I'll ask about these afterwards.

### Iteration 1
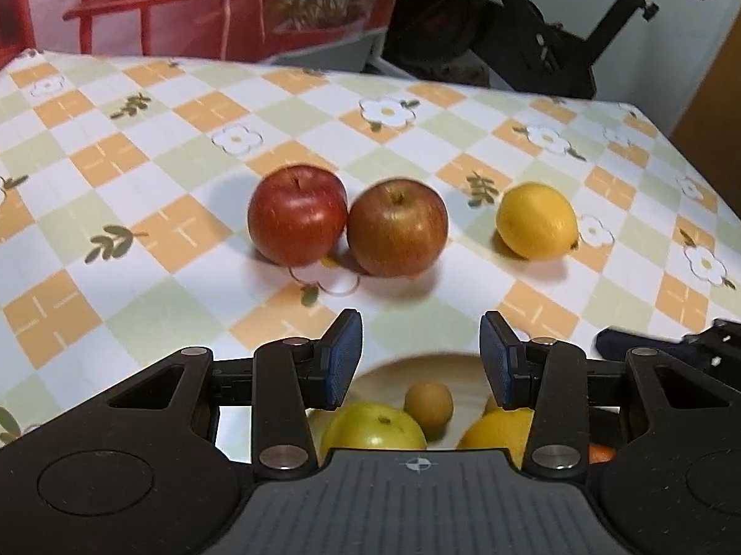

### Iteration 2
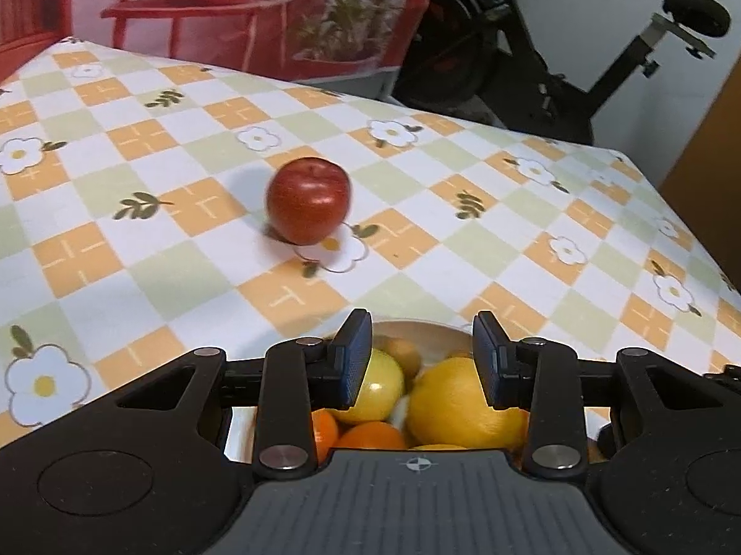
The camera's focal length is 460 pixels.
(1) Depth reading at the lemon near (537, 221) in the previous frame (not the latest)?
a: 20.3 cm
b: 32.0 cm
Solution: b: 32.0 cm
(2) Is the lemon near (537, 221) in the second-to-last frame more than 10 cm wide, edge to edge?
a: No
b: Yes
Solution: a: No
